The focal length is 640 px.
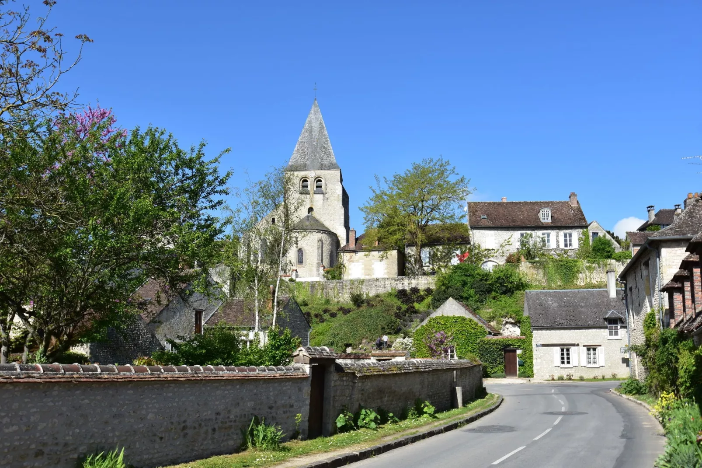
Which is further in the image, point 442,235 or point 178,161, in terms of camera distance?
point 442,235

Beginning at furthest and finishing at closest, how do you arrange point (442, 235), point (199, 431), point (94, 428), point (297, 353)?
point (442, 235) > point (297, 353) > point (199, 431) > point (94, 428)

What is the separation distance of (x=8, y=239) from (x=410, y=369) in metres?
10.4

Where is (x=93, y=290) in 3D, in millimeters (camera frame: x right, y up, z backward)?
(-6814, -1488, -16875)

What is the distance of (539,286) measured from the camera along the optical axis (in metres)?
52.8

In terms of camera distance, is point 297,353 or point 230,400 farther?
point 297,353

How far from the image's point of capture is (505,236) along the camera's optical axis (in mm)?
59062

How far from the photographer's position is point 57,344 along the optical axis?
17938 millimetres

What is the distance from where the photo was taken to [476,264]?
55.0m

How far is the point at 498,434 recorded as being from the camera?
50.6ft

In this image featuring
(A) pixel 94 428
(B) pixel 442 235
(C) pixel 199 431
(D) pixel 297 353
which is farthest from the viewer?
(B) pixel 442 235

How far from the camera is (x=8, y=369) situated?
777cm

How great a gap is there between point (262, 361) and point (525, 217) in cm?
4942

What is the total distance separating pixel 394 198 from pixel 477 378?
3273 cm

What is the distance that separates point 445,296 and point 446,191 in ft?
34.2

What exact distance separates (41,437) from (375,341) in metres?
38.7

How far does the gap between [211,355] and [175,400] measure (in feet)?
17.4

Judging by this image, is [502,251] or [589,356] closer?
[589,356]

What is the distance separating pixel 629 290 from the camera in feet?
96.9

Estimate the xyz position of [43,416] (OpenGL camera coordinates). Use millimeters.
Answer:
(-3916, -2315, -8102)

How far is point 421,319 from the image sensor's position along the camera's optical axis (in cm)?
4916

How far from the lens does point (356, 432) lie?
14.5 metres

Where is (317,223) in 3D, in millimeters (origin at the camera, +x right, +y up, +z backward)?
(-3591, 1118, -69312)
